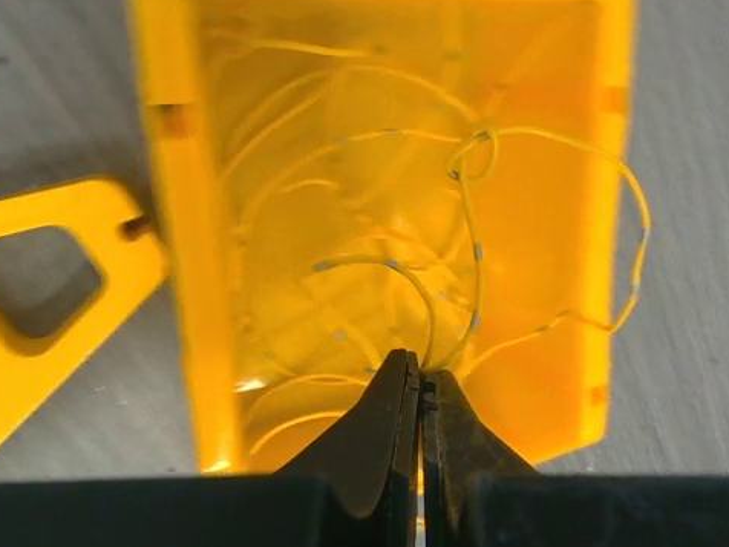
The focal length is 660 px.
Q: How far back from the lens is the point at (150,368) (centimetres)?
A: 23.1 centimeters.
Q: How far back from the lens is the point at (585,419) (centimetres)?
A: 19.6 centimeters.
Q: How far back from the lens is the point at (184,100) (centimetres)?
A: 13.8 centimeters.
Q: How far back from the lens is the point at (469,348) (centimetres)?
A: 24.9 centimeters.
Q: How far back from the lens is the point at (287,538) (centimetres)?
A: 3.3 centimeters.
